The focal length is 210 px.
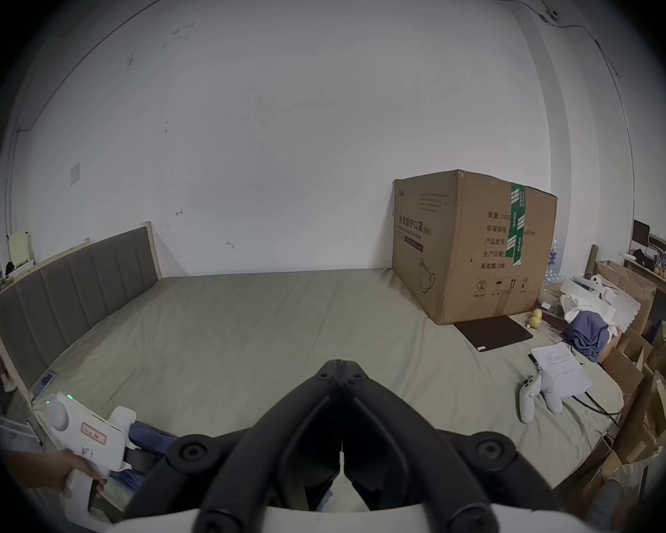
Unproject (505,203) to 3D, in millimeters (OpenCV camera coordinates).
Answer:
(544, -206, 516)

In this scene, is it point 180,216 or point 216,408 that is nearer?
point 216,408

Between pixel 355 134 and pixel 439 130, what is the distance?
0.494 metres

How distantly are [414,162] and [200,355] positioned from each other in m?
1.292

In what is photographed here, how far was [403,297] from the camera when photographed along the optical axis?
2.768ft

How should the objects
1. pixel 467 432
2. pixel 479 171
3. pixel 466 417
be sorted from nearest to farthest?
pixel 467 432 → pixel 466 417 → pixel 479 171

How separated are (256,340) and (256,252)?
0.680 meters

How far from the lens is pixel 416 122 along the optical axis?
3.166 feet

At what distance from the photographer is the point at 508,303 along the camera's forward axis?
0.632 m

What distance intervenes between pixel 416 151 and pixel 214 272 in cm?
137.6

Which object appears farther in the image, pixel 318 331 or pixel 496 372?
pixel 318 331

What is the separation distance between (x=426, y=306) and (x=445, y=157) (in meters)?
0.886

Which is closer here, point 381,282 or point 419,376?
point 419,376

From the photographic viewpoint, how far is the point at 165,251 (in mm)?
1130

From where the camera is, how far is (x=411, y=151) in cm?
102.5

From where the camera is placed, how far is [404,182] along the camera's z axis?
3.045 feet

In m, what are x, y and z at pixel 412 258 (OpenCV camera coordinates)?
(0.346, -0.034, 0.896)

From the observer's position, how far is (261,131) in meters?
0.963

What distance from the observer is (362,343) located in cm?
58.0

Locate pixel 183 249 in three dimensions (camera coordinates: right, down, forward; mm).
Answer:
(-939, -110, 1138)

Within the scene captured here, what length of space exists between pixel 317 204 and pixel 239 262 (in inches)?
21.98

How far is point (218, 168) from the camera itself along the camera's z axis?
1010mm

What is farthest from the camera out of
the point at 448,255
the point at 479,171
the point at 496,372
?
the point at 479,171
